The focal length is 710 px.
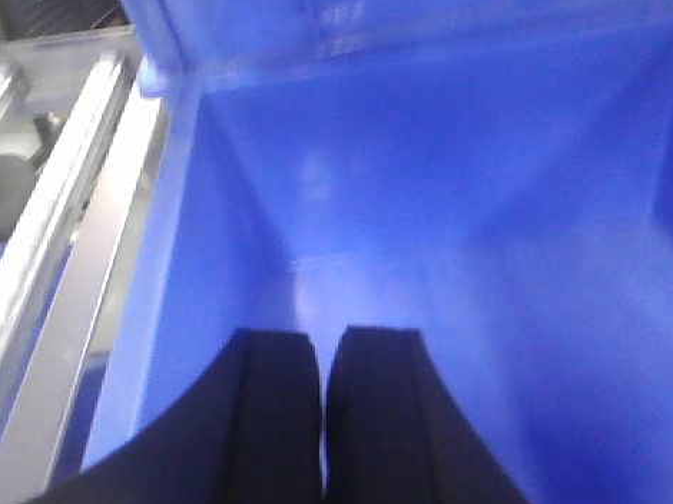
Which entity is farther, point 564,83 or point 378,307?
point 378,307

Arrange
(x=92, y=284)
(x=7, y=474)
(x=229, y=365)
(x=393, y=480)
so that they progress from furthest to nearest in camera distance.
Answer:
(x=92, y=284) → (x=7, y=474) → (x=229, y=365) → (x=393, y=480)

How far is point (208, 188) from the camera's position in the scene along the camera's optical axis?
16.42 inches

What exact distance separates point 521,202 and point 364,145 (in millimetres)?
128

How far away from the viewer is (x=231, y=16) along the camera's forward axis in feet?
1.51

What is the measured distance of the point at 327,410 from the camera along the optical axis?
102mm

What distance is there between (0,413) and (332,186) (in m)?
0.29

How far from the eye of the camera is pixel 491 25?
1.512ft

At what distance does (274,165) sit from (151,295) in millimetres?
207

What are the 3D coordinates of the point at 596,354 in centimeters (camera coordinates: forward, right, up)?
(46.0, 16.3, -6.4)

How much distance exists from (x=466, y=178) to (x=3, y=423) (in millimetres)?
377

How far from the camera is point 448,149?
1.628 ft

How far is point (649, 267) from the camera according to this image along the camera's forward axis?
50.8 cm

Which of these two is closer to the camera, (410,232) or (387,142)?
(387,142)

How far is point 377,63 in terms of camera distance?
0.45 meters

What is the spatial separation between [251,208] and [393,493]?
0.43 meters

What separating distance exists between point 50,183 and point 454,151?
1.367 ft

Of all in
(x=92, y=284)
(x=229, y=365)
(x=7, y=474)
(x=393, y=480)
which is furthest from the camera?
(x=92, y=284)

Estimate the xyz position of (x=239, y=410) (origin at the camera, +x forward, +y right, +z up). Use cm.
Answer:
(9.3, -1.3, -2.1)

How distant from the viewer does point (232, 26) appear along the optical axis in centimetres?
46.6

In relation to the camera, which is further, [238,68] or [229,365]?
[238,68]

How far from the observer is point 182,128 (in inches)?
16.44

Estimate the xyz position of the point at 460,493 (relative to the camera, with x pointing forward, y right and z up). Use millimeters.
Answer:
(78, 13, -26)
